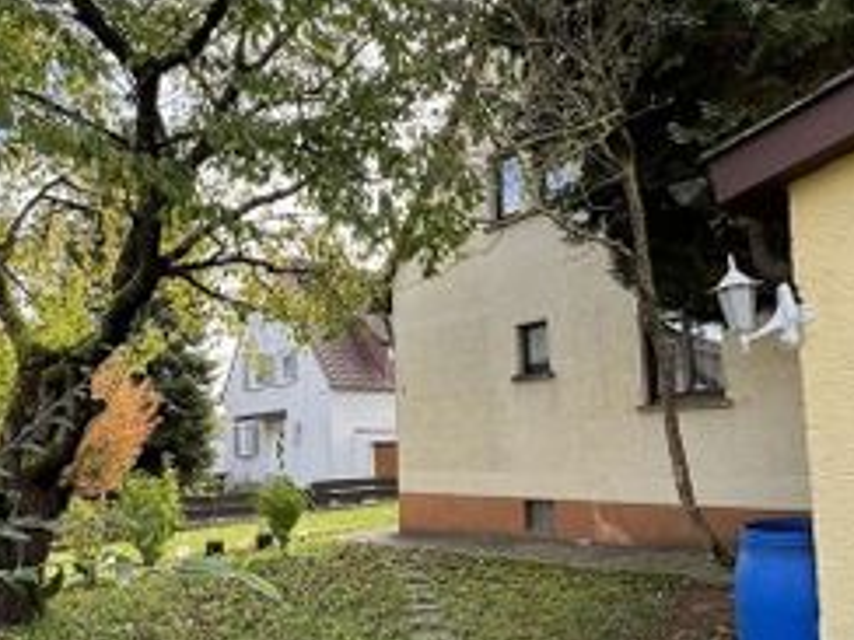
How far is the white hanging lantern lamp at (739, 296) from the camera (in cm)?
398.8
